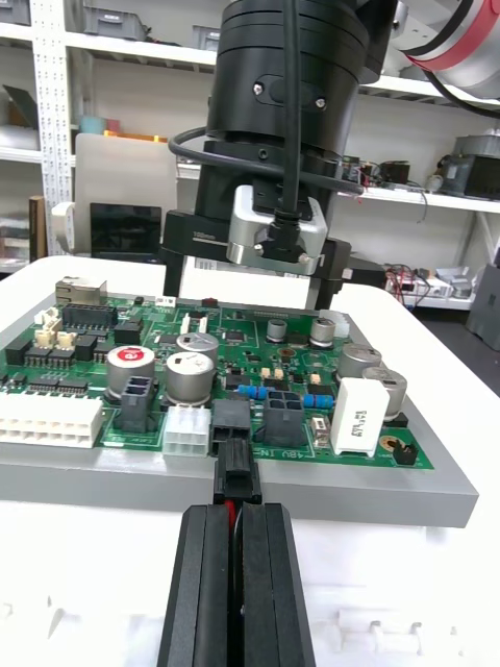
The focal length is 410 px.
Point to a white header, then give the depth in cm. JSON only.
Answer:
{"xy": [47, 423], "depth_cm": 13.1}

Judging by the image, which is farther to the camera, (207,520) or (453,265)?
(453,265)

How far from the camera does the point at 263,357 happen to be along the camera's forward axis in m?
0.209

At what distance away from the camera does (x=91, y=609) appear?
14.6 cm

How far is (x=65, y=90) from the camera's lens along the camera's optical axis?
2.039 meters

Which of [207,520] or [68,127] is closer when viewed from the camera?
[207,520]

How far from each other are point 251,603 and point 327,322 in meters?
0.169

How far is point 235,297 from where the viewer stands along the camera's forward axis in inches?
28.10

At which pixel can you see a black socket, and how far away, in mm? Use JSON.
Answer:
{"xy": [232, 423], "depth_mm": 136}

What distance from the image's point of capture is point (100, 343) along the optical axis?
205mm

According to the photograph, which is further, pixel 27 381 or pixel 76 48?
pixel 76 48

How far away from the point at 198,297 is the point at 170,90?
2331 millimetres

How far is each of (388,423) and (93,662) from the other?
0.136 m

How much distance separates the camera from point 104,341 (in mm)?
210

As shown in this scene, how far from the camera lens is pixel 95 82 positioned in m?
2.440

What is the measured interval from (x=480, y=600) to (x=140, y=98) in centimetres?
287.3

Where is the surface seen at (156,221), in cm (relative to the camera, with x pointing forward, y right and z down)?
(180.7, -39.7, -49.0)

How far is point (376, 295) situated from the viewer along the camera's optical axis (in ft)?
2.888

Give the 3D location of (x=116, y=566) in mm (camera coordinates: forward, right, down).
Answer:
(141, -46, 82)
